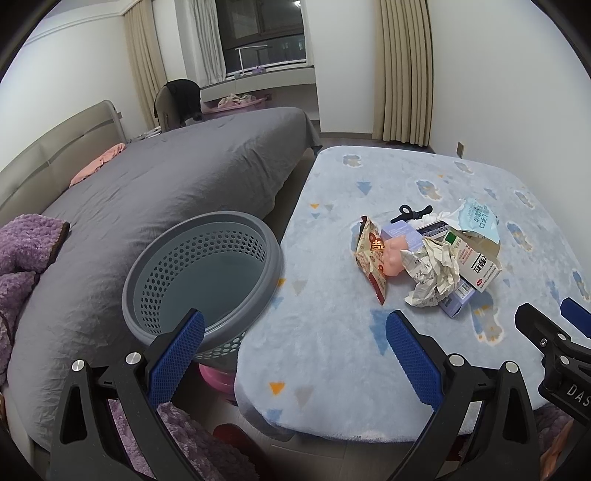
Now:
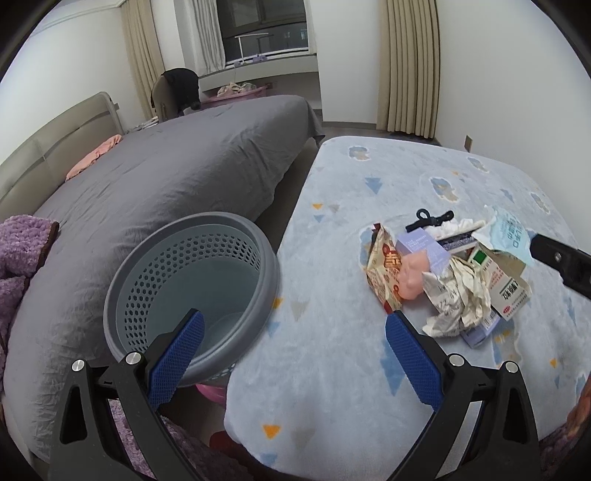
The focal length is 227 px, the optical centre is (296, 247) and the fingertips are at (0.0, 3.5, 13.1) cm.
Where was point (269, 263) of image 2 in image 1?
[274, 251]
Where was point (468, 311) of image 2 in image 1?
[442, 281]
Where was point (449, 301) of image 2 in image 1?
[423, 271]
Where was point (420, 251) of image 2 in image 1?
[400, 236]
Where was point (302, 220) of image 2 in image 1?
[302, 217]
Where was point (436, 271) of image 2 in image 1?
[413, 250]
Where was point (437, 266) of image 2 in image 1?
[415, 248]
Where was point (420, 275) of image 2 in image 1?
[399, 253]
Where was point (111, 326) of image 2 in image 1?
[129, 309]
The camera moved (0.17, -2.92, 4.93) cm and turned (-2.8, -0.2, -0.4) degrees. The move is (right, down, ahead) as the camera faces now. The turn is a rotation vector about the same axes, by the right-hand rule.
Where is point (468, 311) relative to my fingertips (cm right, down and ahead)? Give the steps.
In image 1: (442, 281)
Lens distortion: too large to triangulate
Estimated depth ≈ 15.3 cm
Right of the camera ≈ 15.4 cm
Down from the camera ≈ 5.7 cm
Offset = (right, down, depth) − fingertips = (15.4, 5.7, 15.3) − (0.0, 3.5, 13.1) = (15.4, 2.2, 2.2) cm
If I closed now, would that point be between the fingertips? no
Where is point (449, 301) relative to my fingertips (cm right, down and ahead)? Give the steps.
In image 1: (423, 271)
Lens distortion: too large to triangulate
Estimated depth ≈ 15.7 cm
Right of the camera ≈ 13.0 cm
Down from the camera ≈ 4.5 cm
Offset = (right, down, depth) − fingertips = (13.0, 4.5, 15.7) − (0.0, 3.5, 13.1) = (13.0, 1.0, 2.6) cm
If I closed now, would that point be between the fingertips? no
